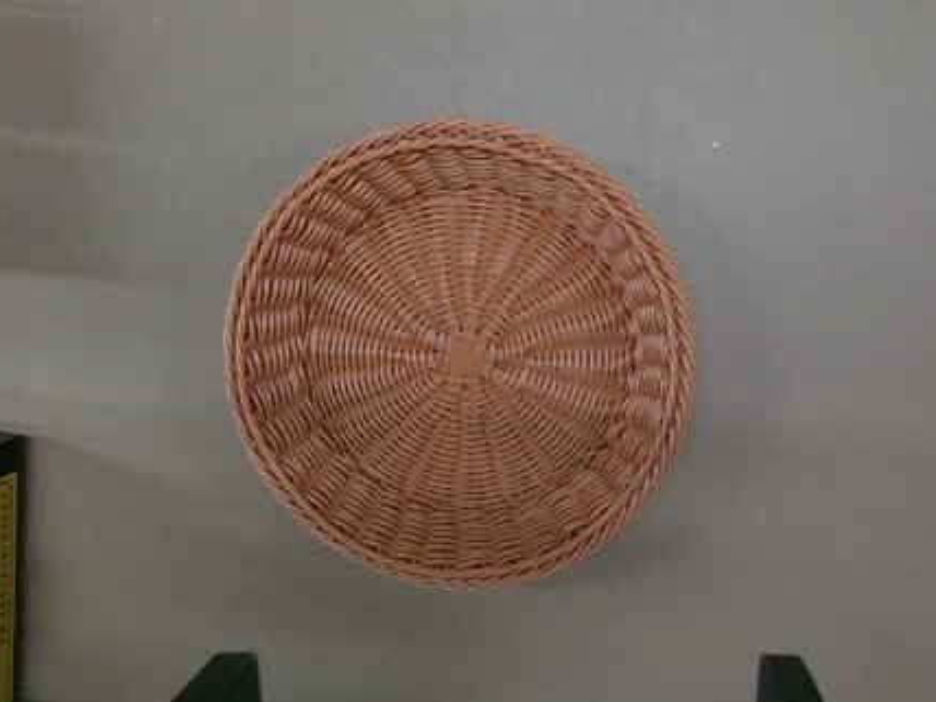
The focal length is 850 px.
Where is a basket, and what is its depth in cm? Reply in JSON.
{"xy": [458, 340], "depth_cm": 56.5}
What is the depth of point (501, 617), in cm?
61.3
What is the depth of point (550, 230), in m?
0.55
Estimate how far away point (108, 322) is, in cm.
57.3
